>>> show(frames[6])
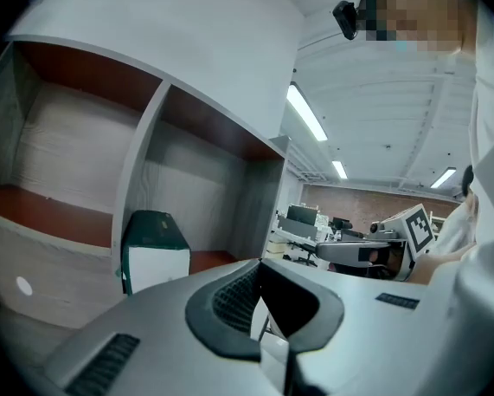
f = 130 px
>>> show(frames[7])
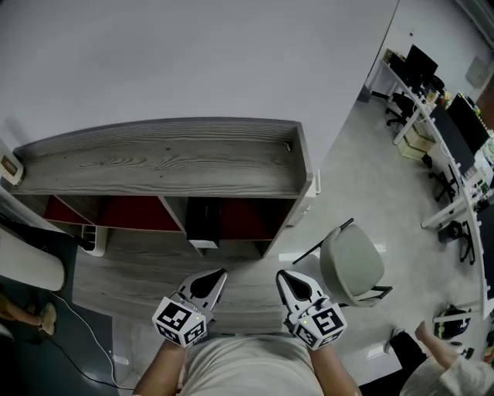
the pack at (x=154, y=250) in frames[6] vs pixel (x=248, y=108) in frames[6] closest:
The pack at (x=154, y=250) in frames[6]
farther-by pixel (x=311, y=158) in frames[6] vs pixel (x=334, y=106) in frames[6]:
1864 mm
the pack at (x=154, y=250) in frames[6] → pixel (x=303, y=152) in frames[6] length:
3794 mm
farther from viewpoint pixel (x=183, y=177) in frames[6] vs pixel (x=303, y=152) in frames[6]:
Pixel (x=303, y=152) in frames[6]
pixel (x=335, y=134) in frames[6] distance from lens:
2158 mm
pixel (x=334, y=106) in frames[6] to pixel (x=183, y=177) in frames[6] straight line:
2379 mm
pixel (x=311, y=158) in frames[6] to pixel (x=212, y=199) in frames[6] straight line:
3799 mm
